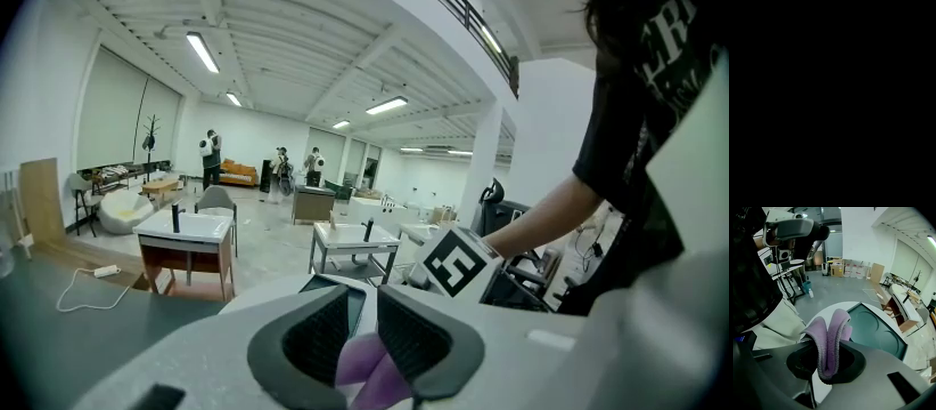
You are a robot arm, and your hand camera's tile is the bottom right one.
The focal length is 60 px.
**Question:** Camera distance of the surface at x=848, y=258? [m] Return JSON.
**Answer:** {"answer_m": 2.26}

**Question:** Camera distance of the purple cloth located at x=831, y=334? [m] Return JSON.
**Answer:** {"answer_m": 0.08}

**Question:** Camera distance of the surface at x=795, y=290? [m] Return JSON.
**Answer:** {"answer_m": 1.70}

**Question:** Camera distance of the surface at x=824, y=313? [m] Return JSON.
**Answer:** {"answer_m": 0.29}

